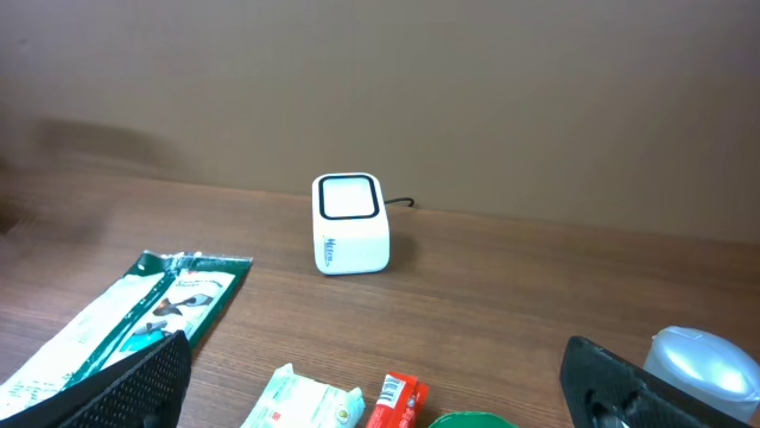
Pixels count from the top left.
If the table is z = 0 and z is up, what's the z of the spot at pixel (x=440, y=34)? 26.5 cm
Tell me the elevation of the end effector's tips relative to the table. 19.0 cm
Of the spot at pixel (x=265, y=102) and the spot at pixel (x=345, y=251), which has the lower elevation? the spot at pixel (x=345, y=251)
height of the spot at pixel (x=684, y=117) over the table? 17.1 cm
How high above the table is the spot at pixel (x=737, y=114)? 17.8 cm
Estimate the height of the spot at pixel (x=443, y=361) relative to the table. 0.0 cm
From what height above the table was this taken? 26.1 cm
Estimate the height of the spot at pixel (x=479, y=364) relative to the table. 0.0 cm
